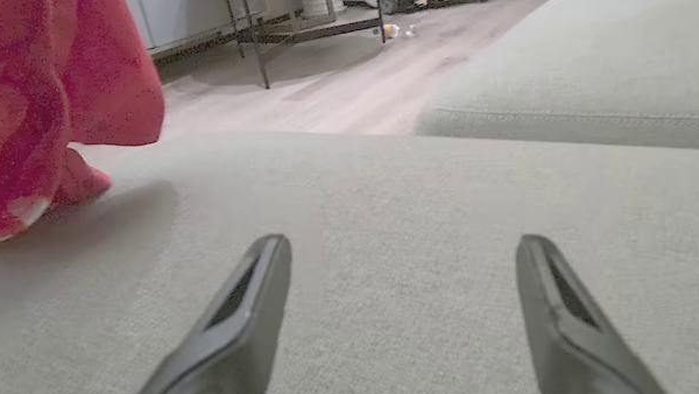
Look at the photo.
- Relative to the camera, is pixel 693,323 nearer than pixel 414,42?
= Yes.
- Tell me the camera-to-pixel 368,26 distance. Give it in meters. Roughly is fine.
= 2.7
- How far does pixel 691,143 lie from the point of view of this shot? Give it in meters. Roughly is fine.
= 0.5
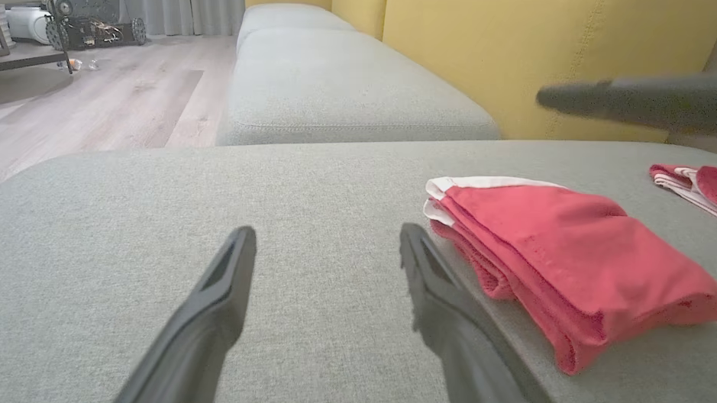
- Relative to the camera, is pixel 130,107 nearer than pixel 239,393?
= No.
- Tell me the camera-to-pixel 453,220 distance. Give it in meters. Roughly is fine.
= 0.3
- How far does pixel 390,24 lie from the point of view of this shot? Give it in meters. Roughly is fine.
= 1.5
